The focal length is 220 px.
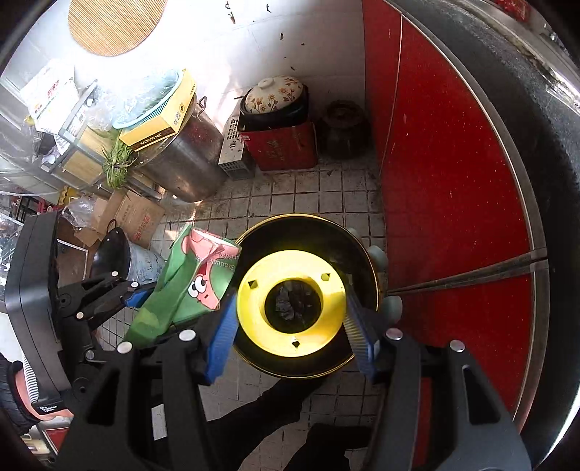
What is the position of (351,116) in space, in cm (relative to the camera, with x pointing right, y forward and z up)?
(23.2, 75.1, 47.1)

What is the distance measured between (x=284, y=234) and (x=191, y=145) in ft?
2.063

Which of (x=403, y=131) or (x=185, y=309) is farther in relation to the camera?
(x=403, y=131)

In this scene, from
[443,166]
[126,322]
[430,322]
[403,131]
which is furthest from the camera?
[126,322]

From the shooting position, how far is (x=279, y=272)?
0.118 m

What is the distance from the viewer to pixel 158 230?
3.491 ft

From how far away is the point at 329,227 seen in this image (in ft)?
1.093

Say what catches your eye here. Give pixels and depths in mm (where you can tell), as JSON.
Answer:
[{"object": "dark jar", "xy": [344, 127], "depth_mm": 740}, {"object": "black counter", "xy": [537, 120]}, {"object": "bag", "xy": [188, 286], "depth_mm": 141}, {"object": "large steel pot", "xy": [188, 159], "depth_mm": 774}, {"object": "yellow tape spool", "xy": [290, 304]}, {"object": "red box", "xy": [279, 137], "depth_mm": 755}]

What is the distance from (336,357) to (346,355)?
0.022 meters

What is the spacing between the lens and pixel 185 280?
0.143 metres

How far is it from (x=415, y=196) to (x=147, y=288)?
42.7 cm

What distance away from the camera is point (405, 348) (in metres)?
0.064

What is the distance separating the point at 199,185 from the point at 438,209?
0.938 m

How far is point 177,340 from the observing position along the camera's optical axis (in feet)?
0.221

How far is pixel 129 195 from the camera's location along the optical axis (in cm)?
84.5

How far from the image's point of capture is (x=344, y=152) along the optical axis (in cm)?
85.7

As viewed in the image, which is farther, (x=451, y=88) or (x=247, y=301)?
(x=451, y=88)

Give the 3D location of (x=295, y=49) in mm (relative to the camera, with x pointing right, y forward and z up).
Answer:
(13, 604, 694)
